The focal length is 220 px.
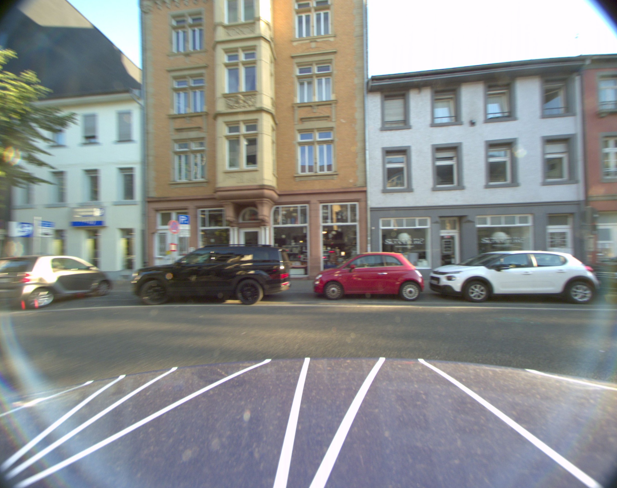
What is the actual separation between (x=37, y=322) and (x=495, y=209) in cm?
1640

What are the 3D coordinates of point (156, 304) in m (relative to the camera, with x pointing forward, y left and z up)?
(7.06, 4.87, -1.96)

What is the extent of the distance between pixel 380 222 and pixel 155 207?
470 inches

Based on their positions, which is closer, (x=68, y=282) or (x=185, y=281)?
(x=185, y=281)

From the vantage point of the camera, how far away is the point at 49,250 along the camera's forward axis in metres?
12.8

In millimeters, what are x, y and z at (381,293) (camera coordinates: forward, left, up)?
(6700, -2225, -1487)

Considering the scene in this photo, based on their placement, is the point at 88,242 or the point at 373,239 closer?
the point at 373,239

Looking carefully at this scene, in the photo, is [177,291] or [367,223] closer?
[177,291]

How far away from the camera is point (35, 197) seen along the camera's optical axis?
12850 mm

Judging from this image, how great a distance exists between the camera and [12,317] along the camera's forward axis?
595 cm

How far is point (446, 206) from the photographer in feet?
34.4

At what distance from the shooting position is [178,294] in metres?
6.27

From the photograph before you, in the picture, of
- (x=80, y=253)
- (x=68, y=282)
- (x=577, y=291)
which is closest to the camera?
(x=577, y=291)

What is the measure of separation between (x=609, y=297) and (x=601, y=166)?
10.2 m

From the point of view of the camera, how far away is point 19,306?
19.6 feet

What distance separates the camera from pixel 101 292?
823cm

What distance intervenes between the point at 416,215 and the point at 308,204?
5.16 meters

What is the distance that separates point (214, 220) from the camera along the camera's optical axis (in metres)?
14.0

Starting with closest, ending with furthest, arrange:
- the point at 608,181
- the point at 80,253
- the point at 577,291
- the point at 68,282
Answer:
the point at 577,291, the point at 68,282, the point at 608,181, the point at 80,253

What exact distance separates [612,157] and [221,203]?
1935 cm

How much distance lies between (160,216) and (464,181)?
1611cm

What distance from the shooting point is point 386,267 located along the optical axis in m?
6.80

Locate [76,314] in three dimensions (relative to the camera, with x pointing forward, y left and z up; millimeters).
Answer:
(6077, 6420, -1950)
